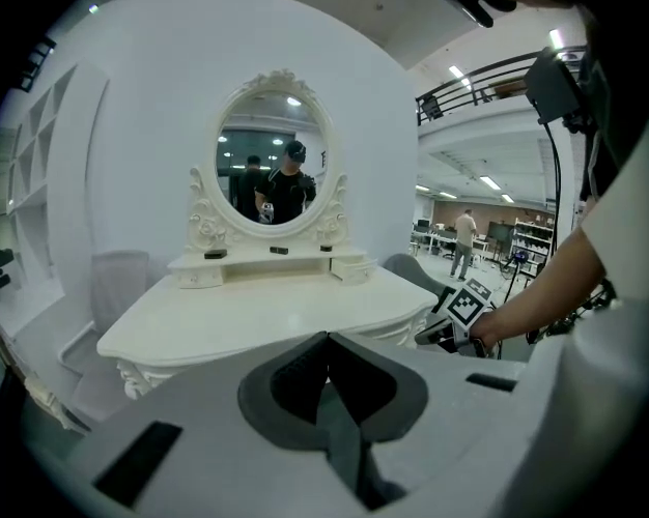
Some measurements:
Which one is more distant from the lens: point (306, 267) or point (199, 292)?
point (306, 267)
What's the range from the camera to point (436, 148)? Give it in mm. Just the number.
2174
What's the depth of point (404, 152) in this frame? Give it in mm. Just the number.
744
